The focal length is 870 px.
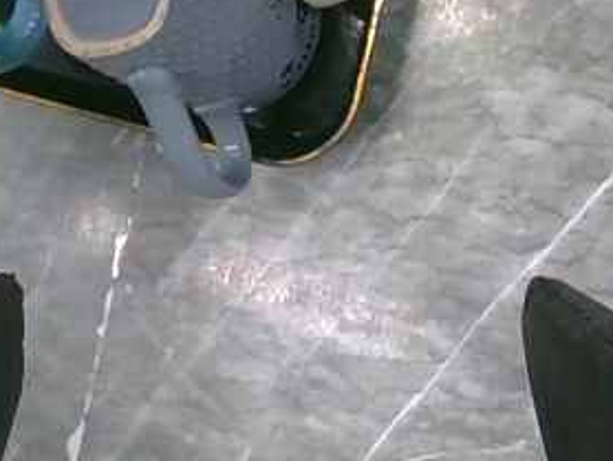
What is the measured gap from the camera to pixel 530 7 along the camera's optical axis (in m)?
0.293

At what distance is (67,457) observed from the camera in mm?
388

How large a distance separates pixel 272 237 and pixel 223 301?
34 mm

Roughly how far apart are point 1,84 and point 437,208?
0.183 meters

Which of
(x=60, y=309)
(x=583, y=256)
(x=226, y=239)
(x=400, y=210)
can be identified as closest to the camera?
(x=583, y=256)

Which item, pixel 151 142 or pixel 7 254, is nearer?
pixel 151 142

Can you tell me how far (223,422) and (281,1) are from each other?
0.174 metres

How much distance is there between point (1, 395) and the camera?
14.0 cm

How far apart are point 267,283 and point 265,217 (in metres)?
0.026

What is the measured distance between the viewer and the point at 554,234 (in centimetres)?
30.1

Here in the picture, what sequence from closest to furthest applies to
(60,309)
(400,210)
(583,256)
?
(583,256)
(400,210)
(60,309)

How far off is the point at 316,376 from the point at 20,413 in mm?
146

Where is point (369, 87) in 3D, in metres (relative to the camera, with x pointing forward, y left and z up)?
(0.317, -0.023, 0.053)

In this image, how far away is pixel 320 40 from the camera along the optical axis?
0.315 m

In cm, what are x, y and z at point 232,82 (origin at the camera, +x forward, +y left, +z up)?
(27.7, 2.4, 4.8)

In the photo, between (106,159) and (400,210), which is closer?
(400,210)

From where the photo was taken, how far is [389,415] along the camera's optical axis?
331 millimetres

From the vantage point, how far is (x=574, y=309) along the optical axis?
4.97 inches

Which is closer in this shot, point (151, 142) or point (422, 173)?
point (422, 173)

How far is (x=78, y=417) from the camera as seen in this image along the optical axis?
0.383 m

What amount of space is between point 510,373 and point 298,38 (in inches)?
5.52

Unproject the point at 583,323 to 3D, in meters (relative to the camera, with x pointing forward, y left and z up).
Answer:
(0.121, -0.038, -0.013)

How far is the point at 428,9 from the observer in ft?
1.002
